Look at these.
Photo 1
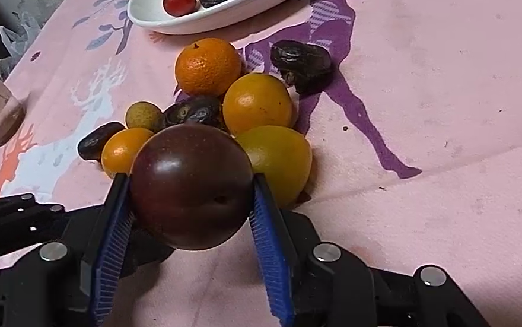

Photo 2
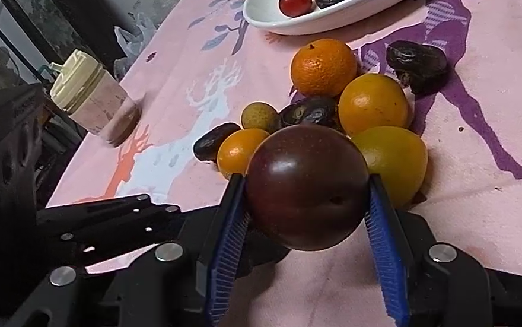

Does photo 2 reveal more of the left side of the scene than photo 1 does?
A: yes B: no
A
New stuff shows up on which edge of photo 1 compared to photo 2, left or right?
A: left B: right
B
